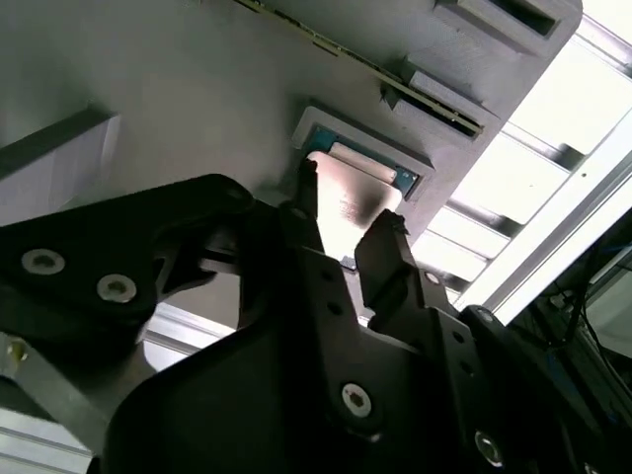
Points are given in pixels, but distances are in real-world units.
Euclidean point (388, 138)–point (397, 136) - 0.5 cm.
measured depth of point (546, 180) - 17.5 cm.
distance camera to point (388, 138) - 15.9 cm.
closer to viewer point (331, 321) vs point (397, 136) - Point (331, 321).
